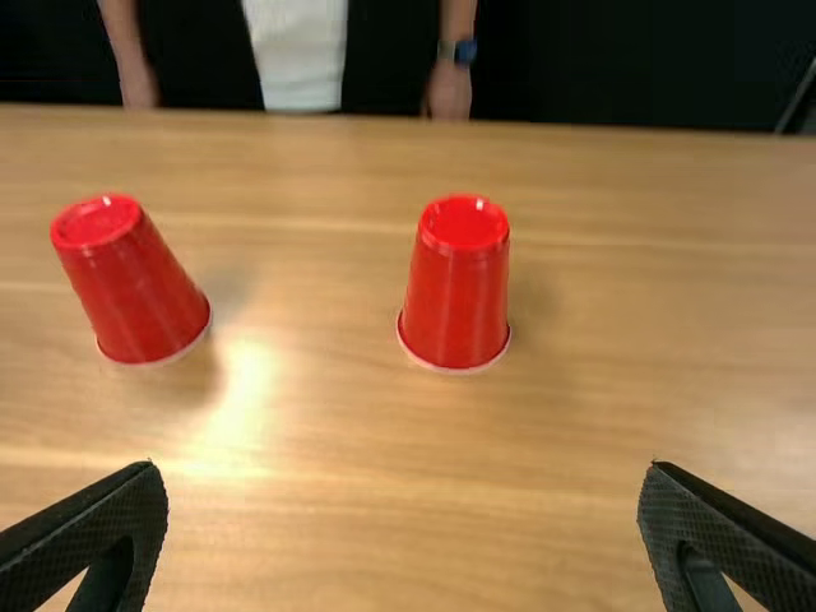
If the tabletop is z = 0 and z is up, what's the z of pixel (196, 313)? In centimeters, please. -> It's 1.7 centimeters up.
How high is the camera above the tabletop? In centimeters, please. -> The camera is at 32.5 centimeters.
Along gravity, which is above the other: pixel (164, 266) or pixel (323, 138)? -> It's pixel (164, 266).
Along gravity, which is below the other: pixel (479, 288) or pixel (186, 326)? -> Pixel (186, 326) is lower.
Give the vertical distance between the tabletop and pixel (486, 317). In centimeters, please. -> It's 4.9 centimeters up.
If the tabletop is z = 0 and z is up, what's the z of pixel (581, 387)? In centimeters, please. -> It's 0.0 centimeters up.
